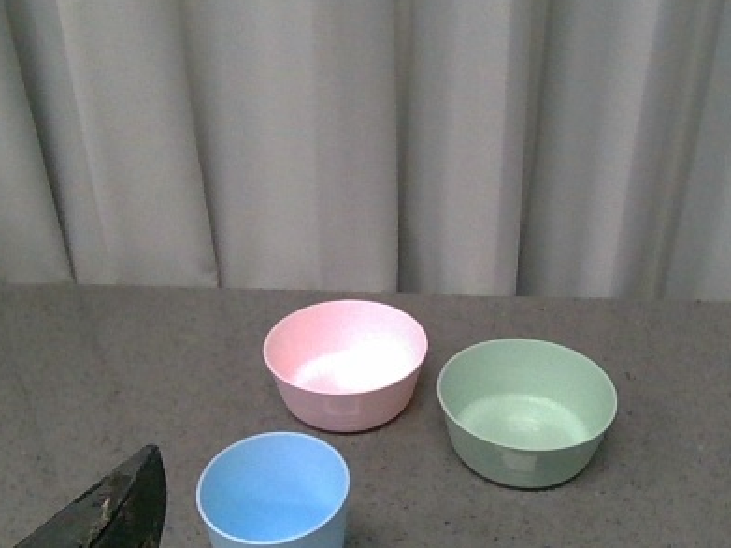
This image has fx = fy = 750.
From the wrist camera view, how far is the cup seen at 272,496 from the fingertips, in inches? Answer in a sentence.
The cup seen at 272,496 is located 13.2 in from the end effector's fingertips.
